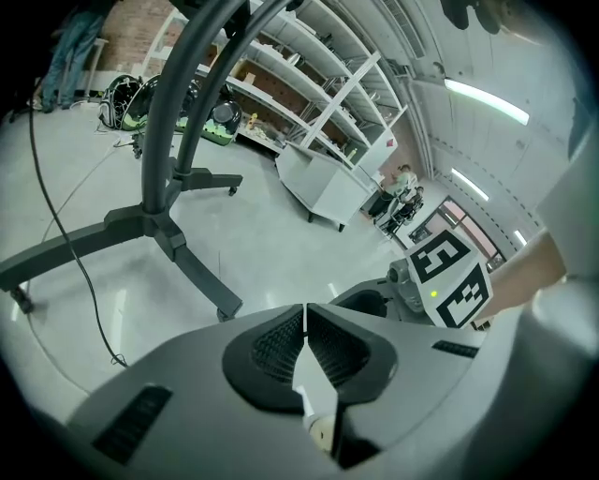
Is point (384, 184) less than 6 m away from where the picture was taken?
Yes
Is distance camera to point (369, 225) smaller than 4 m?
Yes
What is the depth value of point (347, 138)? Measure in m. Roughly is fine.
2.3 m
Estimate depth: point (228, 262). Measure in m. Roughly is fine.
0.4 m
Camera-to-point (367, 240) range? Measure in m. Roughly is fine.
1.7 m
